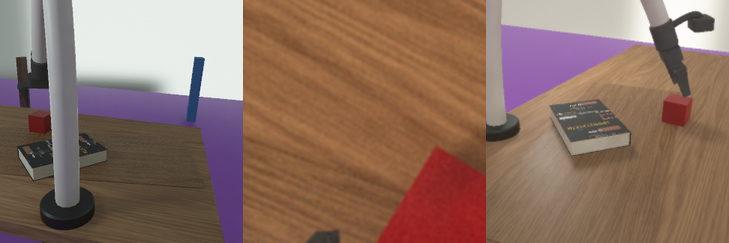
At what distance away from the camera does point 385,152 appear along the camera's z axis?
209mm

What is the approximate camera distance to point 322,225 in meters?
0.210

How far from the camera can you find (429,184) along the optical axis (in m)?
0.148

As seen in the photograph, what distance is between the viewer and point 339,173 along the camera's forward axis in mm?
212

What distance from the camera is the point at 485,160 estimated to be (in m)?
0.195

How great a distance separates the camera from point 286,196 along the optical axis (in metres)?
0.217
